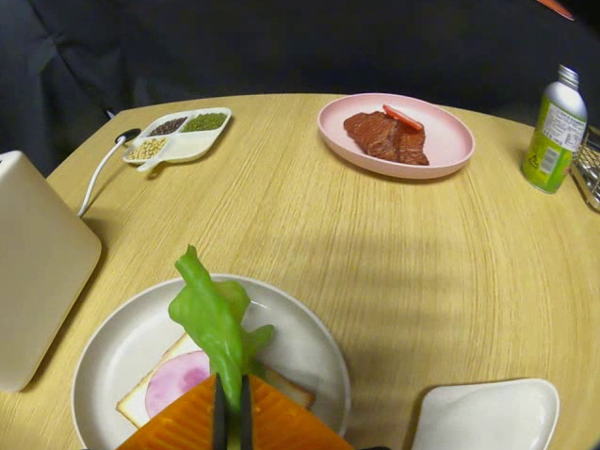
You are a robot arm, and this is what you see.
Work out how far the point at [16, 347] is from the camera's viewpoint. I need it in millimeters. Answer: Approximately 158 millimeters
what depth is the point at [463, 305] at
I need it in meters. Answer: Approximately 0.222 meters
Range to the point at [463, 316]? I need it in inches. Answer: Approximately 8.5 inches
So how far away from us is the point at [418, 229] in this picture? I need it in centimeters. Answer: Approximately 28.3 centimeters
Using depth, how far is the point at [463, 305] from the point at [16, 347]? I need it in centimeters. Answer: Approximately 38.3 centimeters
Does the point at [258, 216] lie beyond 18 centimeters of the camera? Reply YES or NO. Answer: YES
